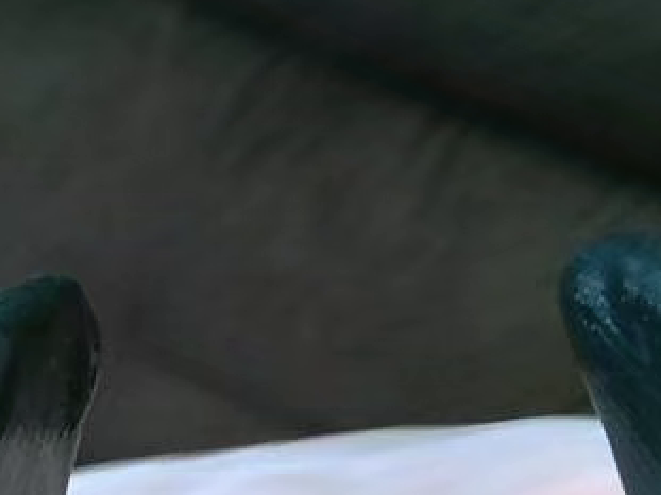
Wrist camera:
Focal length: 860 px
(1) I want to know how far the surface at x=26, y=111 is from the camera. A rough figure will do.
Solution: about 47 centimeters
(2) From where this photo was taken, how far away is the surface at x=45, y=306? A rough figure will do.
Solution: about 8 centimeters
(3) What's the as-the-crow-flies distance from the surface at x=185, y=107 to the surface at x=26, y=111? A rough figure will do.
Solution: about 9 centimeters
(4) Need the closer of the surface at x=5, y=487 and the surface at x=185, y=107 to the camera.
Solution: the surface at x=5, y=487
